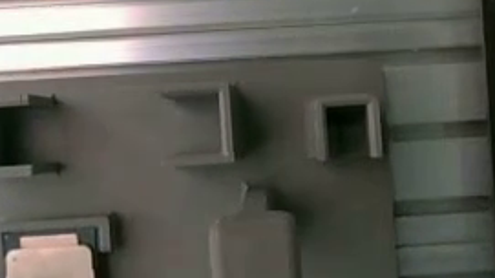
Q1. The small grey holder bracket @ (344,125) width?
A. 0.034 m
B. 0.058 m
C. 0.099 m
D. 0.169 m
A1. A

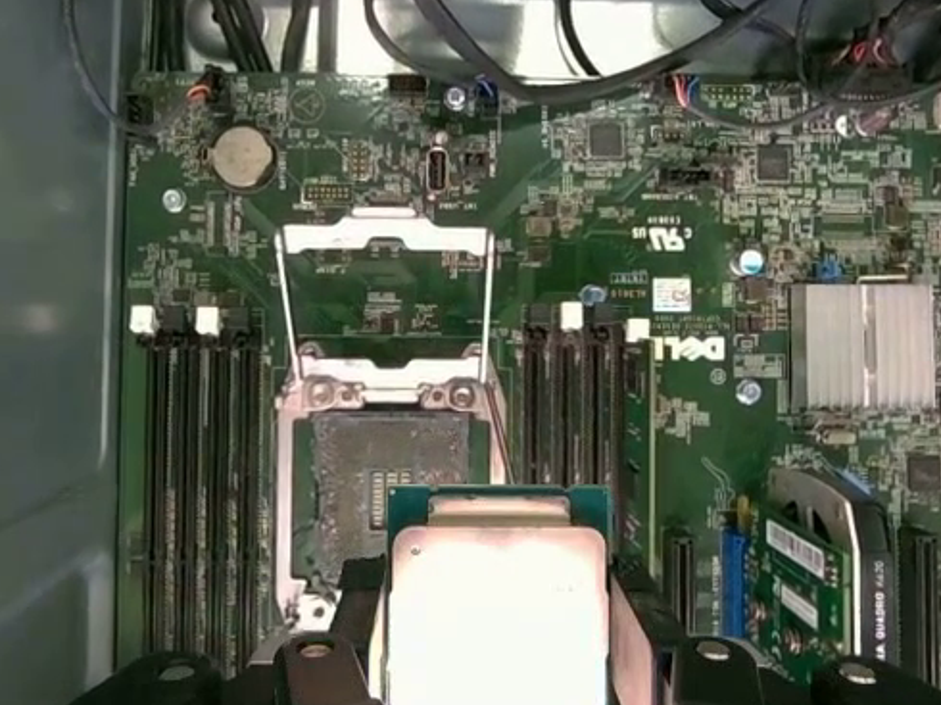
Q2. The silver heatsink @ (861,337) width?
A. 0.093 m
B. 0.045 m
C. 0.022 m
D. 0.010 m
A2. B

